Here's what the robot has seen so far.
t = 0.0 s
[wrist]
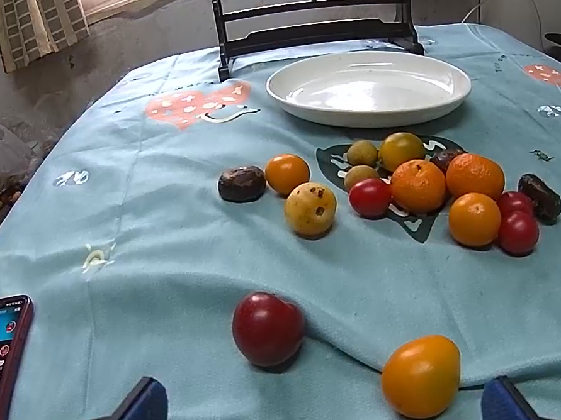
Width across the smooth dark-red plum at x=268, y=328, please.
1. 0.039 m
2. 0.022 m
1
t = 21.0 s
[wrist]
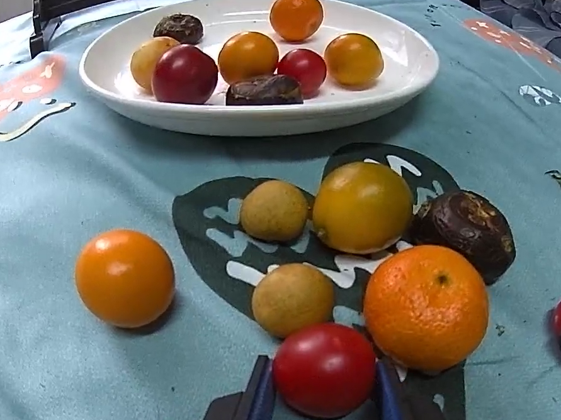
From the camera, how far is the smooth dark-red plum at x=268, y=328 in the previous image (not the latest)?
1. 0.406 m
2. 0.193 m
2
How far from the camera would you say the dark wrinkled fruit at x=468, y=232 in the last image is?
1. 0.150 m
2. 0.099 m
1
